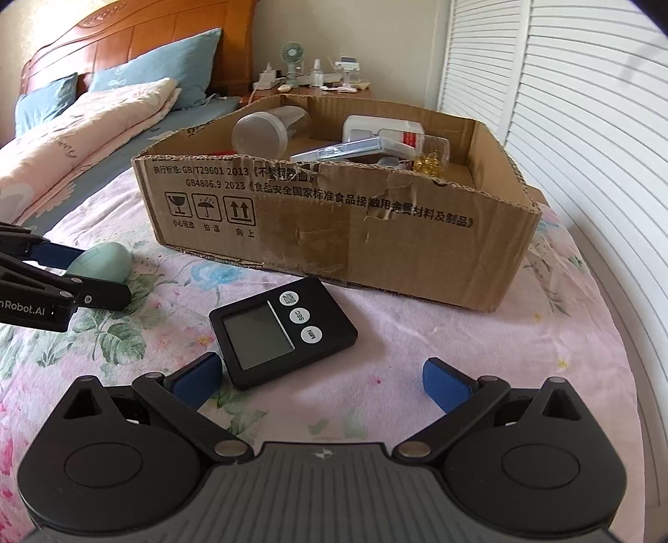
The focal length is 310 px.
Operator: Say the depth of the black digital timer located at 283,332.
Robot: I'd say 16 cm.
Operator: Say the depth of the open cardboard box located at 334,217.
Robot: I'd say 16 cm.
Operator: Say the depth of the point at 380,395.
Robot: I'd say 14 cm.
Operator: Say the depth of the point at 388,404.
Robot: I'd say 14 cm.
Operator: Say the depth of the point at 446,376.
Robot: I'd say 11 cm.
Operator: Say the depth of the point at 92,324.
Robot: I'd say 17 cm.
